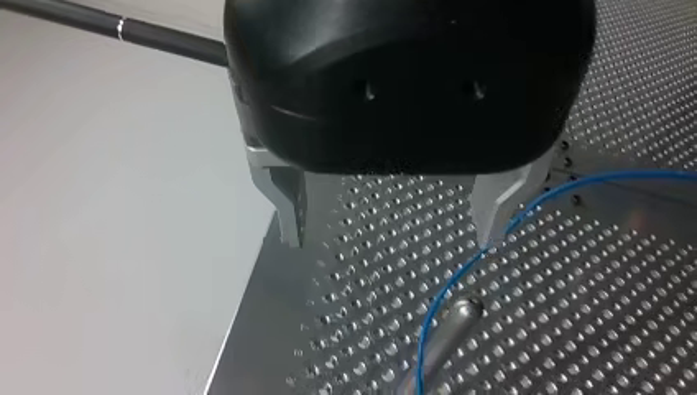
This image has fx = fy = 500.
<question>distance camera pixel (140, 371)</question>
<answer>Pixel (140, 371) sits about 31.9 centimetres away.</answer>
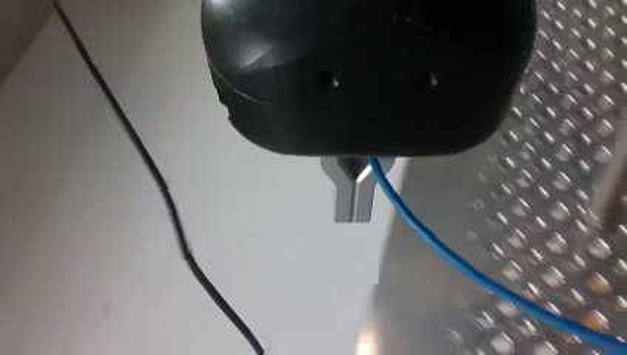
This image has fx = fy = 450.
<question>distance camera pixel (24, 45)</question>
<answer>Pixel (24, 45) sits about 63.1 centimetres away.</answer>
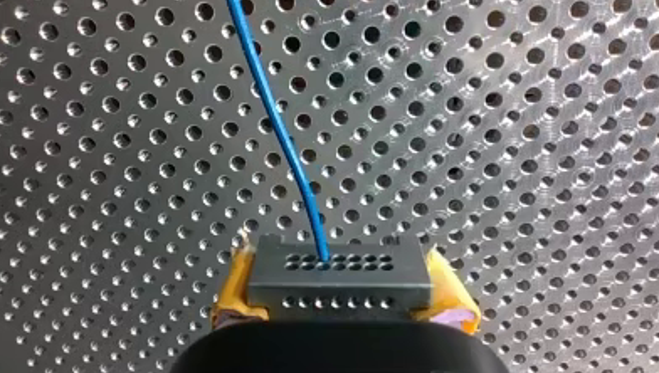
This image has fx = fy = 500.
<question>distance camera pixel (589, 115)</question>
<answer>Pixel (589, 115) sits about 26.8 centimetres away.</answer>
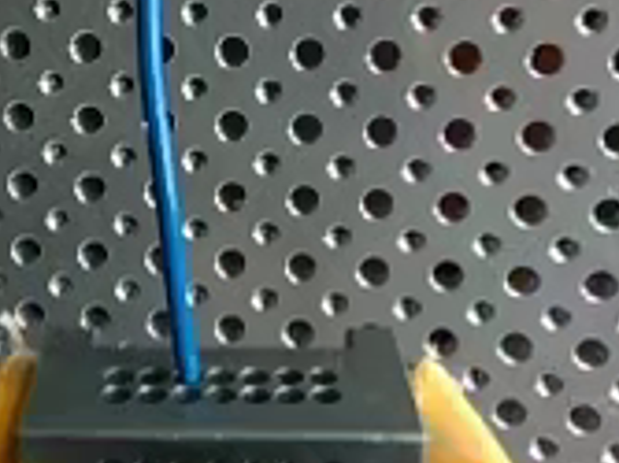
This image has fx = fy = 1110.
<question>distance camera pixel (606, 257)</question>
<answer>Pixel (606, 257) sits about 30.7 centimetres away.</answer>
